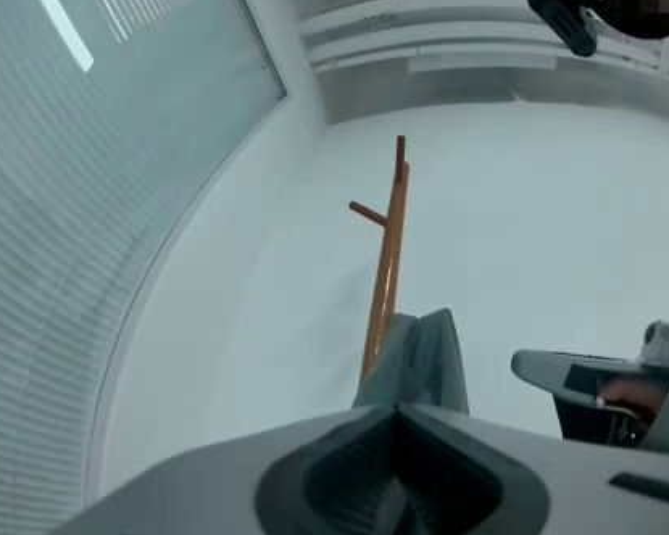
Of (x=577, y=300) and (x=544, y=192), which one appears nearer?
(x=577, y=300)

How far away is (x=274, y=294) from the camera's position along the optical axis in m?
0.799

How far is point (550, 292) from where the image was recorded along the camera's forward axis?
17.10 inches

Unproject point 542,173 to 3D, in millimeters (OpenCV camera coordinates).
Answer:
(742, -378, 669)

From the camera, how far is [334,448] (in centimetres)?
6.4

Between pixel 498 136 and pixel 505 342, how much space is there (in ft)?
3.280

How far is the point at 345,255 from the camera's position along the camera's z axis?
77.6cm

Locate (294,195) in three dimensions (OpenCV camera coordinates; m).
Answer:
(-0.193, -0.335, 1.152)

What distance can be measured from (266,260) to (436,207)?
2.086 ft

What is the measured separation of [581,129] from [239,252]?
5.456ft

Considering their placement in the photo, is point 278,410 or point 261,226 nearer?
point 278,410

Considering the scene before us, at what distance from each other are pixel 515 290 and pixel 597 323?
0.710 feet

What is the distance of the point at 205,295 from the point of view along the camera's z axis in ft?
2.442

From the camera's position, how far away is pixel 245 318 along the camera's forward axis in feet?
2.586

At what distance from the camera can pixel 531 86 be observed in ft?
3.300

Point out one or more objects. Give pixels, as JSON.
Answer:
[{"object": "garment", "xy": [424, 360]}]

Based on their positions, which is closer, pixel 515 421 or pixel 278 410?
pixel 515 421

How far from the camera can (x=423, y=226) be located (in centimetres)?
72.7
